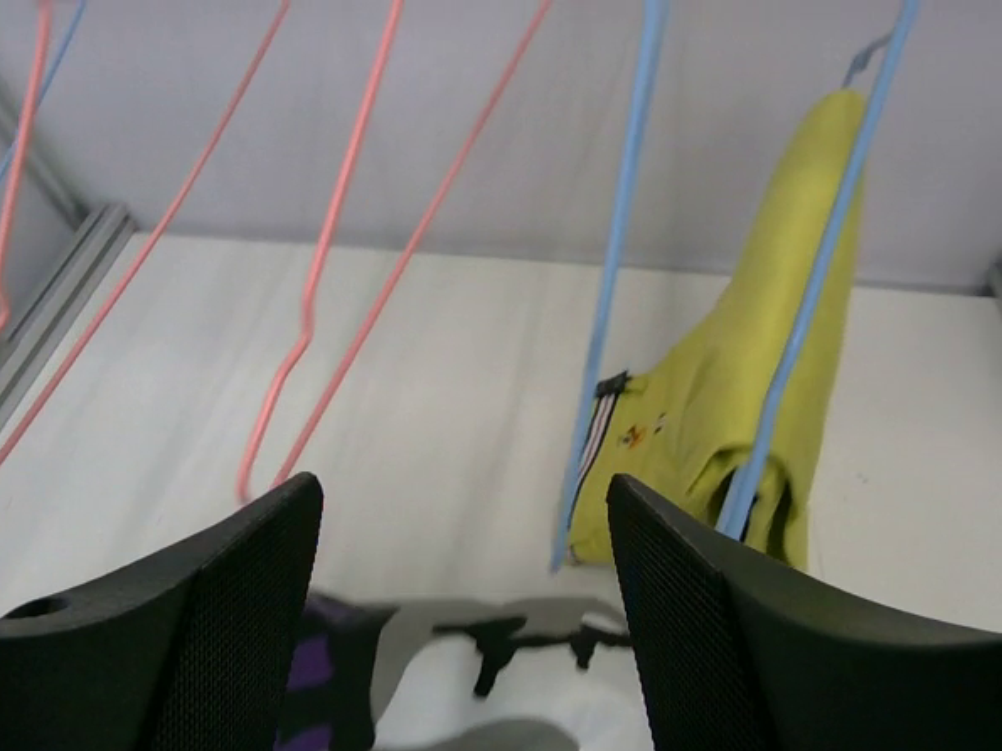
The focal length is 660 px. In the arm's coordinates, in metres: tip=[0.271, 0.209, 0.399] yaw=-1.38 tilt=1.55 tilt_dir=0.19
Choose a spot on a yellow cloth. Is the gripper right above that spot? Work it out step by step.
Yellow cloth: at (655, 425)
Spot straight below the gripper: (531, 692)
Offset right in the image: about 0.101 m
Offset up in the image: about 0.229 m
Image right, in the arm's axes = (cos(yaw), sin(yaw)) = (cos(-1.38), sin(-1.38)) = (0.190, -0.982)
Image up, in the arm's axes = (-sin(yaw), cos(yaw)) = (0.982, 0.190)
Move = offset right * image right + offset up * image up = 0.101 * (0.190, -0.982) + 0.229 * (0.982, 0.190) = (0.244, -0.056) m
New position = tip + move = (0.271, 0.209) + (0.244, -0.056) = (0.515, 0.153) m
Length of the move = sqrt(0.244^2 + (-0.056)^2) = 0.250 m
Lined up (within 0.02 m)? 0.250 >= 0.02, so no
